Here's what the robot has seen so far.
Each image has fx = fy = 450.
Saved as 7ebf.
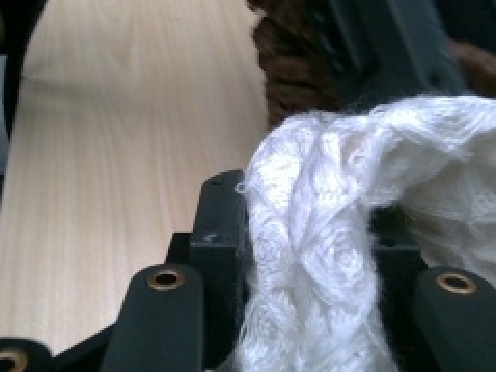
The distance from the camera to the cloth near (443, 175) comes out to 78 millimeters.
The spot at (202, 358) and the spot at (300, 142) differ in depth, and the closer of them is the spot at (202, 358).
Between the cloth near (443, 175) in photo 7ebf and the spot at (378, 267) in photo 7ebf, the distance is 19 millimeters.
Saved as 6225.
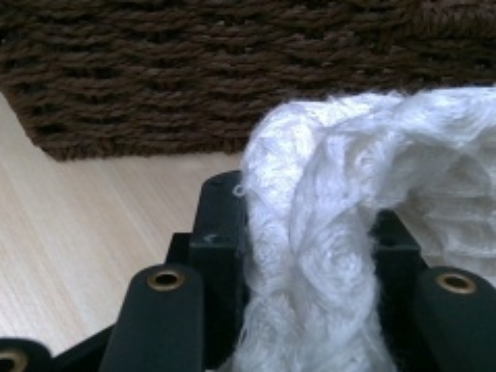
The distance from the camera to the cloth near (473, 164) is 84 millimeters.
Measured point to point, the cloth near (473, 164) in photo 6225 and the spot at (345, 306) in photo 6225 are 37 millimeters apart.
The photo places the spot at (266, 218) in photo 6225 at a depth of 85 millimeters.
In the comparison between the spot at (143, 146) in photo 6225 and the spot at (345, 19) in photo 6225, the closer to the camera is the spot at (345, 19) in photo 6225.
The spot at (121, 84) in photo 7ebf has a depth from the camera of 284 millimeters.
